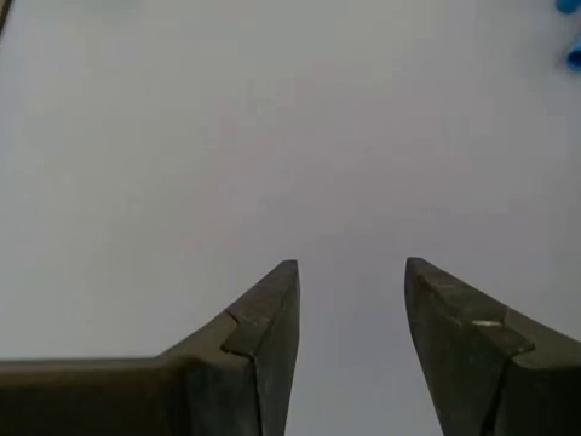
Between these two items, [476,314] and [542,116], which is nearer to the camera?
[476,314]

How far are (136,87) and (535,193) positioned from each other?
0.171 metres

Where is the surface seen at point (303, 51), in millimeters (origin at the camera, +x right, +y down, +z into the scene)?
(5, -70, 166)

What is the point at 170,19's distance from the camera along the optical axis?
17.8cm

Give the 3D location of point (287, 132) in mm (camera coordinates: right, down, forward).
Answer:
(-1, -35, 164)

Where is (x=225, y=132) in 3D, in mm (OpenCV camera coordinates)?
(-27, -36, 168)

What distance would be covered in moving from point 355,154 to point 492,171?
53 millimetres

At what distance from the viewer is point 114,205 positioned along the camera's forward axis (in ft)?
0.571

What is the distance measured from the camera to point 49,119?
0.184 metres

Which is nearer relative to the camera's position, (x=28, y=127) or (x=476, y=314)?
(x=476, y=314)

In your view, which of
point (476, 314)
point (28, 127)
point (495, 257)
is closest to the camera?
point (476, 314)

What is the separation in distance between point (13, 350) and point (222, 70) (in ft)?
0.490

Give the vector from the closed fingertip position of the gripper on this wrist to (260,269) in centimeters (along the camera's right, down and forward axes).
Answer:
(-2.9, 0.2, 5.2)

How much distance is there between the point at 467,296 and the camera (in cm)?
8.1

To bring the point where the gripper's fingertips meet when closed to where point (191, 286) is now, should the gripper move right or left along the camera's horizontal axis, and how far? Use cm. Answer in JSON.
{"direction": "left", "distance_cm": 5.7}

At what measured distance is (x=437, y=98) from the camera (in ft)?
0.505

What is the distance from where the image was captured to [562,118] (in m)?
0.145

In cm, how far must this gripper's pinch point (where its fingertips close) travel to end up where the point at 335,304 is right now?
4.8

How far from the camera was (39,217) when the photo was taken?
18.0 centimetres

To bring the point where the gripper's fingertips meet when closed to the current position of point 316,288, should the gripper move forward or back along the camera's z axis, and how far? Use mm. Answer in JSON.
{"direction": "forward", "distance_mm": 47}

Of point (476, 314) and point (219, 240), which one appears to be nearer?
point (476, 314)

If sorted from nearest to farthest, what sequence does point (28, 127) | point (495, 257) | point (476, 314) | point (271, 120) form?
1. point (476, 314)
2. point (495, 257)
3. point (271, 120)
4. point (28, 127)

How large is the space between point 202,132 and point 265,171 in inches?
1.28

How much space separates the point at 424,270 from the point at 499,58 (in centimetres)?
10.6

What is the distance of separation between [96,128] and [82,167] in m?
0.018

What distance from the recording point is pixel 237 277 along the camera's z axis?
161mm

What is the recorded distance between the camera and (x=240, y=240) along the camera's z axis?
163 mm
